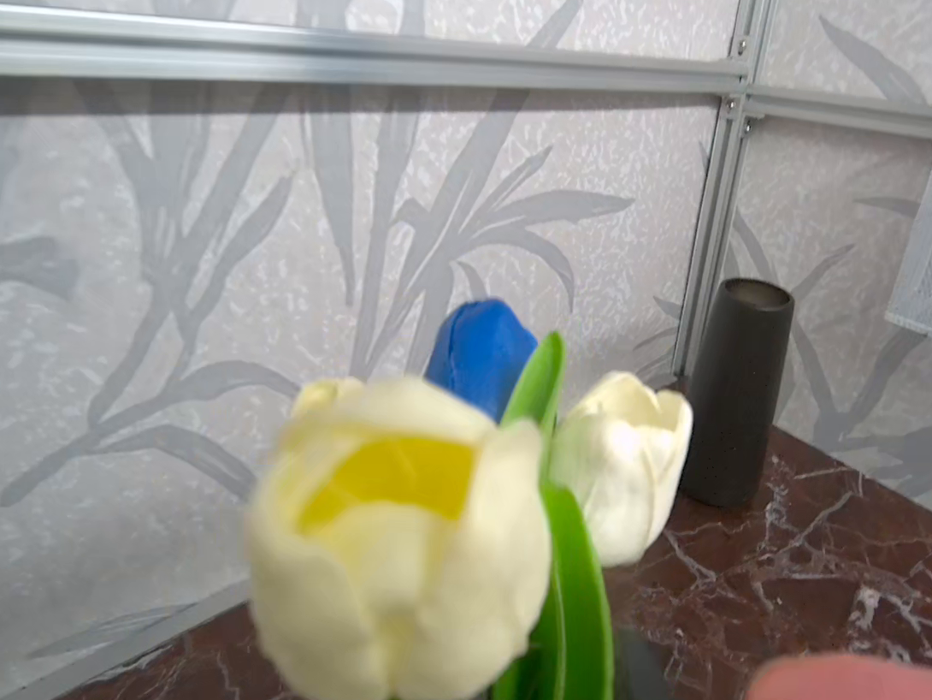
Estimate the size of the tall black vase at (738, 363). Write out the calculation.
Physical size ≈ 21.9 cm
Edge pixels: (710, 504), (756, 280)
Size in pixels = sqrt((756 - 710)^2 + (504 - 280)^2) = 229 px
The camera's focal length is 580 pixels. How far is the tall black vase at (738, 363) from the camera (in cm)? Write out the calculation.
Depth = focal length * physical size / size in pixels = 580 * 21.9 / 229 = 55.5 cm
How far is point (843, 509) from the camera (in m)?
0.620
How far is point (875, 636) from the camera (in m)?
0.483
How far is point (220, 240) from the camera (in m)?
0.406
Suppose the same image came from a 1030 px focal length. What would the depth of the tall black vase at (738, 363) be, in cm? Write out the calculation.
Depth = focal length * physical size / size in pixels = 1030 * 21.9 / 229 = 98.5 cm
